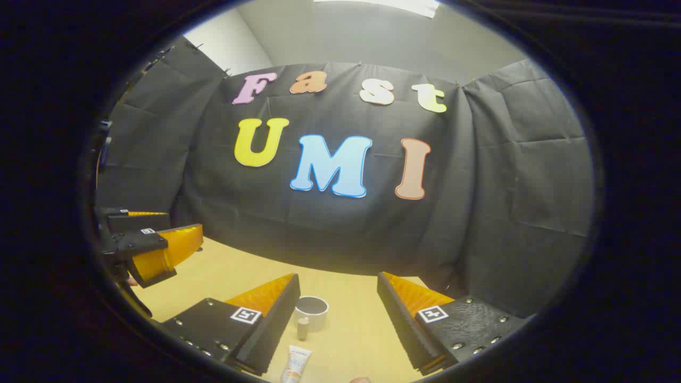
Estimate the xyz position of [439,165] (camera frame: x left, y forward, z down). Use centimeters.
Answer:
(-49.4, 75.4, -17.8)

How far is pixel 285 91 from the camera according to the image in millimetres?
862

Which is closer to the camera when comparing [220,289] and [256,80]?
[220,289]

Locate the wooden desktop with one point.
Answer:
(351, 340)

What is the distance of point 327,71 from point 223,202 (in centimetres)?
114.0

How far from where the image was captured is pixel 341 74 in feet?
2.79

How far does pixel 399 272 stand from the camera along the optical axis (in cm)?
74.5

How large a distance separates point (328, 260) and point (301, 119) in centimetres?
83.7

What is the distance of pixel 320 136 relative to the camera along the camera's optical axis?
2.670ft

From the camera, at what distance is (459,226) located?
68.9 centimetres

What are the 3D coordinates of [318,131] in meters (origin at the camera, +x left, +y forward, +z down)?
(0.114, 0.819, -0.375)

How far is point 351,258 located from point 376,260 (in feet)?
0.40

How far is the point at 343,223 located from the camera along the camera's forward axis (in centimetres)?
76.7

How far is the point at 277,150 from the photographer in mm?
823

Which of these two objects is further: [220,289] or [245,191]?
[245,191]

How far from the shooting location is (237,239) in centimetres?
78.6

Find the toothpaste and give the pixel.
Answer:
(296, 364)

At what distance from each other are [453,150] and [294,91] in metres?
1.01
